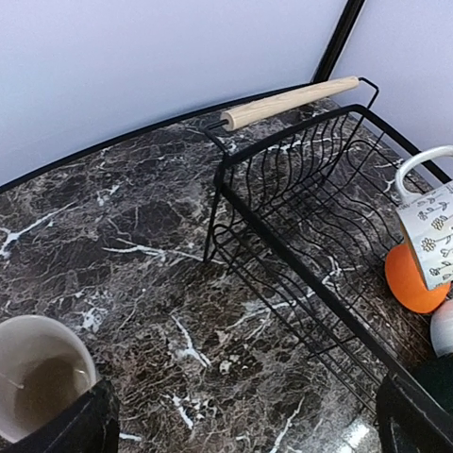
Q1. how much distance between gripper fingers and the cup at (34, 367)
Roughly is fine. Tell me briefly.
A1. Looks like 0.25 m.

Q2. Does the cream mug at (439, 219) lie closer than 0.45 m to the tips of the claw?
A2. Yes

